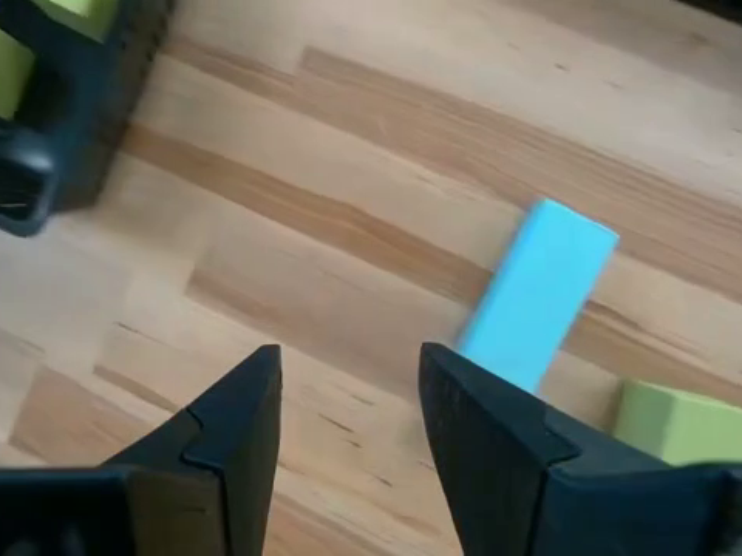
> Fill the blank with right or left so the sentence is correct for the camera view: 'The gripper is not to the ___ of the mint-teal bar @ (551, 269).'
right
> If a scanner read this picture from top to bottom, which of the lime green block @ (685, 427) or the mint-teal bar would get scanned first?
the mint-teal bar
> If this photo were flipped vertically, which side of the mint-teal bar would the lime green block @ (685, 427) appear on, left or right?
right
> Is the lime green block @ (685, 427) closer to the image's left edge than to its right edge?
no
